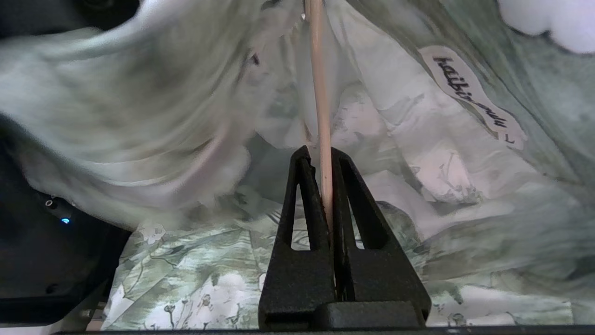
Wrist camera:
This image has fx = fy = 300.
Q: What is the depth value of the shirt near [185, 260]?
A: Close to 30.6 cm.
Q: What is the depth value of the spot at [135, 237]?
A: Close to 37.2 cm.
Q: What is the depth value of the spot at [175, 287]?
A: Close to 29.6 cm.
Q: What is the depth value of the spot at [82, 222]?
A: Close to 35.4 cm.
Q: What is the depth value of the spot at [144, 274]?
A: Close to 33.0 cm.
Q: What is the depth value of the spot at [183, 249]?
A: Close to 31.5 cm.
